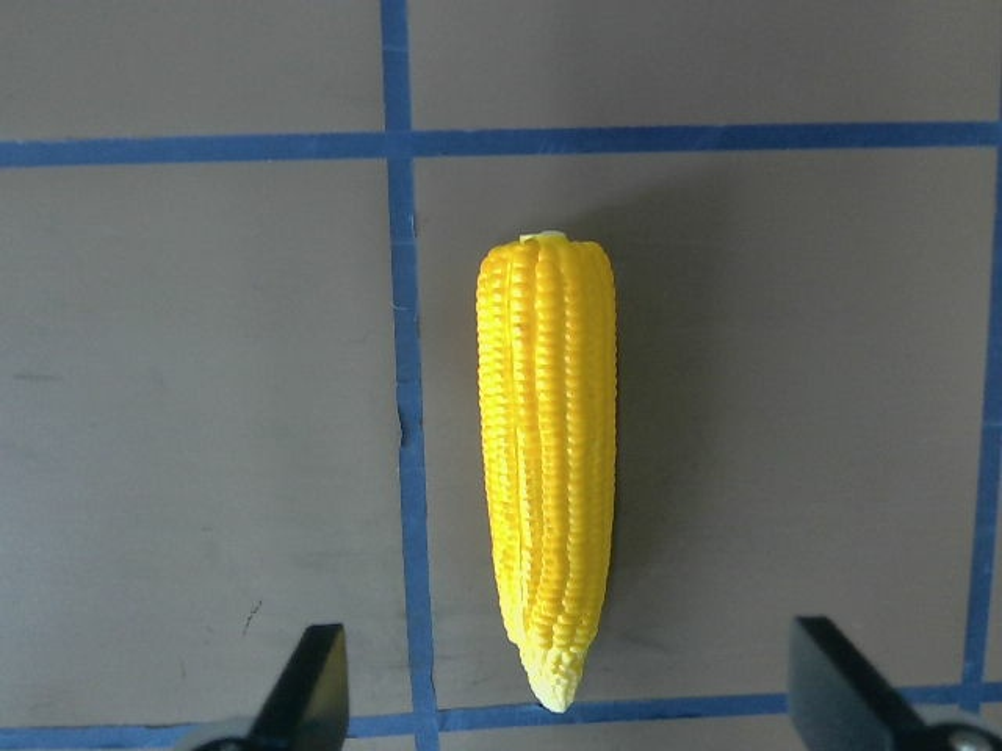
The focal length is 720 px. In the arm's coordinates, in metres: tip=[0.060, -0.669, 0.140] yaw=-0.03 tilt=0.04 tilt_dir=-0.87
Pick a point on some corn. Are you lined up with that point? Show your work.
Corn: at (548, 471)
Spot straight below the gripper: (532, 502)
Gap right in the image ≈ 0.006 m
Gap up in the image ≈ 0.012 m
Image right, in the arm's axes = (cos(yaw), sin(yaw)) = (cos(-0.03), sin(-0.03)) = (1.000, -0.030)
Image up, in the arm's axes = (-sin(yaw), cos(yaw)) = (0.030, 1.000)
Move = gap right × image right + gap up × image up = 0.006 × (1.000, -0.030) + 0.012 × (0.030, 1.000) = (0.006, 0.012) m
Goal = tip + move = (0.060, -0.669) + (0.006, 0.012) = (0.066, -0.657) m
Distance to move = √(0.006² + 0.012²) = 0.013 m
Lined up (within 0.02 m)? 0.013 < 0.02, so yes
